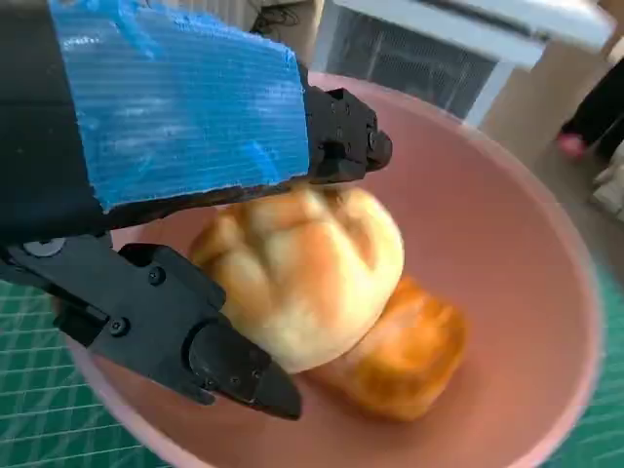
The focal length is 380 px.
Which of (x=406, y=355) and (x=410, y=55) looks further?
(x=410, y=55)

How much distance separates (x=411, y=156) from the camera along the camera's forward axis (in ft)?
0.73

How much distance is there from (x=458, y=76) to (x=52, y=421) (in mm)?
1251

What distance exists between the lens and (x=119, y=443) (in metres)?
0.16

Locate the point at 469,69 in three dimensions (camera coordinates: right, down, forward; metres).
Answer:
(0.464, -0.488, 1.110)

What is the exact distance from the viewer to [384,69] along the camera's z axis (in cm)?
121.5

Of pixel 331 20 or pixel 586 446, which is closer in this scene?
pixel 586 446

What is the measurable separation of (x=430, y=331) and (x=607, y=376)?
0.535 ft

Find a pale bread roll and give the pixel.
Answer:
(301,273)

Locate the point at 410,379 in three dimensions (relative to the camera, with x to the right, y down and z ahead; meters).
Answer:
(0.041, 0.058, 0.154)

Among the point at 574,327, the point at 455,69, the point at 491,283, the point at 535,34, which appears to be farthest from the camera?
the point at 455,69

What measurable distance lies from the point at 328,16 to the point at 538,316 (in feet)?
3.84

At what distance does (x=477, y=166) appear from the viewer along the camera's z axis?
0.21 meters

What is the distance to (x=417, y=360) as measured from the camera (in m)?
0.16

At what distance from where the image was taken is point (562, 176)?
184.6cm

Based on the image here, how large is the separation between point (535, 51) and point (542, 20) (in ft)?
0.20

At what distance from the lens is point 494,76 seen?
1.08m

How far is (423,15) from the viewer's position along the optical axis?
874 millimetres
